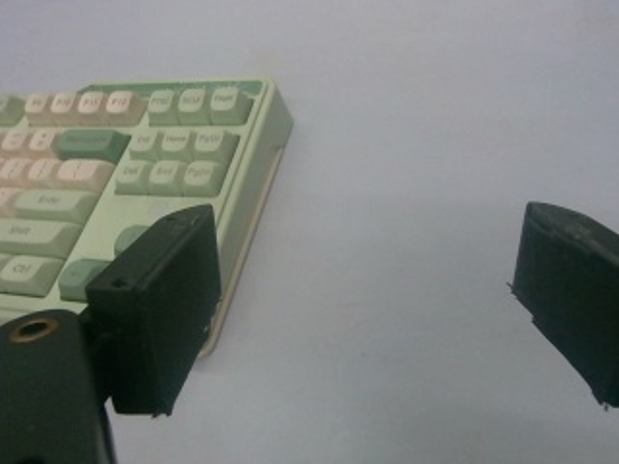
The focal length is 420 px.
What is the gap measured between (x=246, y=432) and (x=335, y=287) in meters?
0.069

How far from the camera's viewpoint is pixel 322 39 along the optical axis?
0.309 meters

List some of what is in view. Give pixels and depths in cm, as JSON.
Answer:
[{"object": "keyboard", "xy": [93, 182], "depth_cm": 21.8}]

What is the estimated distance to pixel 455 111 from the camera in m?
0.240

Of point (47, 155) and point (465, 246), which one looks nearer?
point (465, 246)

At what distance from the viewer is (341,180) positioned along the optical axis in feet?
0.746

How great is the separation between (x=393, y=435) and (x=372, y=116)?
0.175 m

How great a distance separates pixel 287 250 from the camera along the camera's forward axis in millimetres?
209

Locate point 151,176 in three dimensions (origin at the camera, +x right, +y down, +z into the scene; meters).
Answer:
(-0.076, -0.027, 0.208)

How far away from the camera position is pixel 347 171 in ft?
0.757

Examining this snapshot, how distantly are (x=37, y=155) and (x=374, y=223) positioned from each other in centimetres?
18.7

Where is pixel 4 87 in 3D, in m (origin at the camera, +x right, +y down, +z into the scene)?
(-0.248, -0.118, 0.359)

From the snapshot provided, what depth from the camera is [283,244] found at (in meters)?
0.211

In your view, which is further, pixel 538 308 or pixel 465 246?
pixel 465 246

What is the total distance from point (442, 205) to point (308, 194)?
0.070 metres

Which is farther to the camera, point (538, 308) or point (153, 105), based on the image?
point (153, 105)

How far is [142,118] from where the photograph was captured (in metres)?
0.242

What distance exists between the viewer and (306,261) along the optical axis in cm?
20.3
